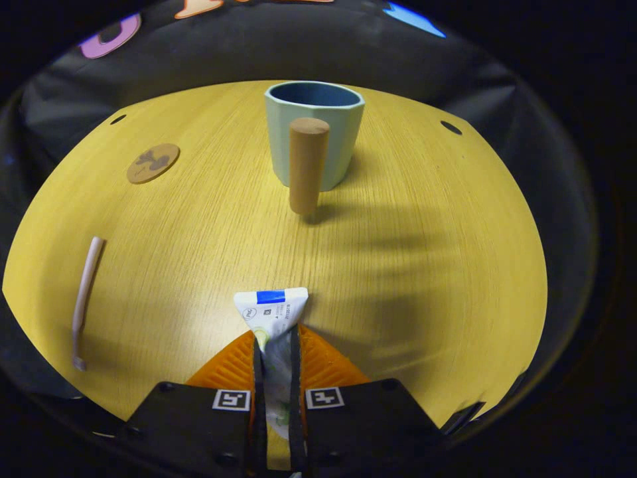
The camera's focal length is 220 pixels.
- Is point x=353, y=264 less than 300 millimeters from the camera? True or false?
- True.
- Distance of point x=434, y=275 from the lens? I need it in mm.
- About 178 millimeters.
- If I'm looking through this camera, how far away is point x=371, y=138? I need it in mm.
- About 263 millimeters.
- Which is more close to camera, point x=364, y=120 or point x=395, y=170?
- Point x=395, y=170.
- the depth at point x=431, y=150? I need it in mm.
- About 276 millimeters.
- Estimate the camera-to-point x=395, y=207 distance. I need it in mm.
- About 207 millimeters.
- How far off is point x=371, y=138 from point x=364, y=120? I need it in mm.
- About 63 millimeters.
